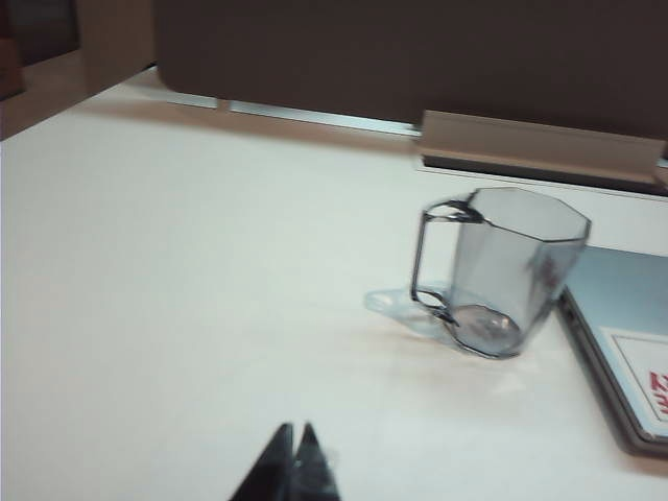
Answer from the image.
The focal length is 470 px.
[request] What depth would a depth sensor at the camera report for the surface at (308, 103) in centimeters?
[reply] 74.9
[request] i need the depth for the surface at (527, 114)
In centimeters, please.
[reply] 73.2
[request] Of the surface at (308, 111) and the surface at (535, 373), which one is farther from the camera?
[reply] surface at (308, 111)
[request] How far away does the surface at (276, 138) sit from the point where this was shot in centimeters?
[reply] 69.3
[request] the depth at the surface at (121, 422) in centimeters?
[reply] 26.2
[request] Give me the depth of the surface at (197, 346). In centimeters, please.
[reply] 31.7
